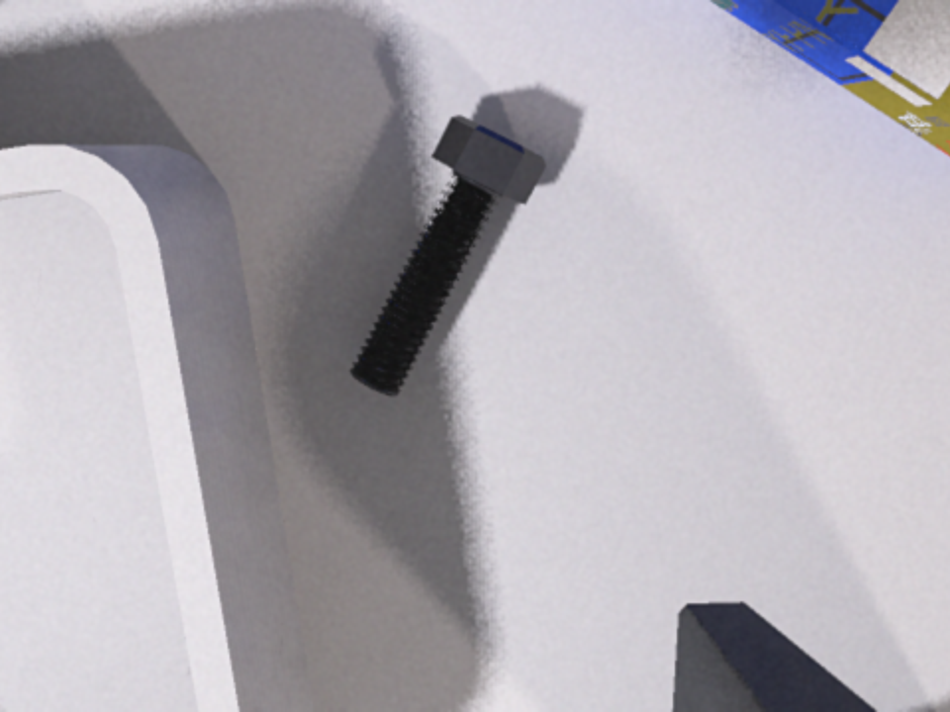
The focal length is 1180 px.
Q1. Where is the bolt vertically relative to where my hand is pointing, in the wrist camera image, in mm? Count down as positive.
A1. -11

Q2. Please check if the fingers are aligned to the point at (78, 614) within 50 millimeters.
A2. No.

Q3. Sideways, where's the bolt compared to the fingertips, in mm? Count left as positive.
A3. -29

Q4. tcp to the bin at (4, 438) along the approach axis, how far
Use mm.
A4. 157

Q5. Do we move right or left to line up with the bin?
A5. left

Q6. Project the fingertip-to-bolt vector onto the approach axis: how long is it, in mm?
A6. 139

